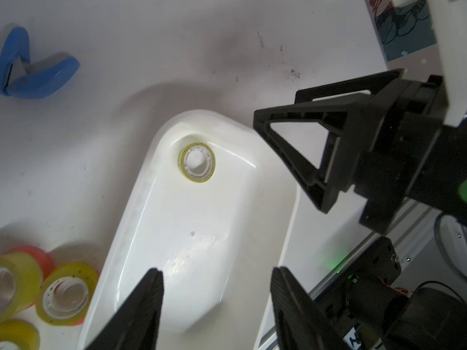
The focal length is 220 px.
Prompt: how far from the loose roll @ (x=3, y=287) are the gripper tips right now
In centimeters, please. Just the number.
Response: 21.8

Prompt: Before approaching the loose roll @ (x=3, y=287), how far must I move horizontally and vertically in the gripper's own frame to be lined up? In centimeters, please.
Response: left by 18.8, then down by 9.3

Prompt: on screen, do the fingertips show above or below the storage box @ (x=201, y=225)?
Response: below

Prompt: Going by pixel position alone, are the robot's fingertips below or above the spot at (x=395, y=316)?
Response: above

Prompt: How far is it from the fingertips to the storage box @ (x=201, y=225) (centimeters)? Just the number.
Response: 17.6

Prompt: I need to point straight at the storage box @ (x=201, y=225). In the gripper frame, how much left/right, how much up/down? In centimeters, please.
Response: left by 2.2, then down by 10.6

